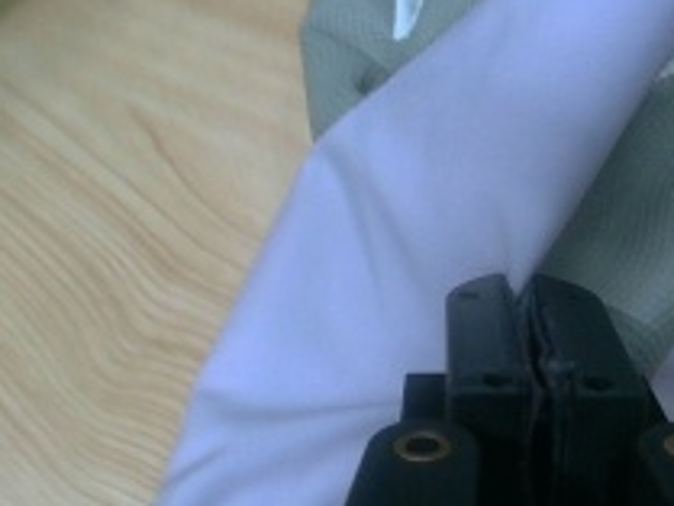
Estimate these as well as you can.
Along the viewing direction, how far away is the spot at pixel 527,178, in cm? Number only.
9.2
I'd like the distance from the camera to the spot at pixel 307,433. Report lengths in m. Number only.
0.101
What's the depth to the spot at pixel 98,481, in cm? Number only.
15.0
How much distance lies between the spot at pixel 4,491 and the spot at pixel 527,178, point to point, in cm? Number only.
12.8
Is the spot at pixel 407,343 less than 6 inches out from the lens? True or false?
true
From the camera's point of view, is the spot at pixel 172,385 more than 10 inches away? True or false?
false
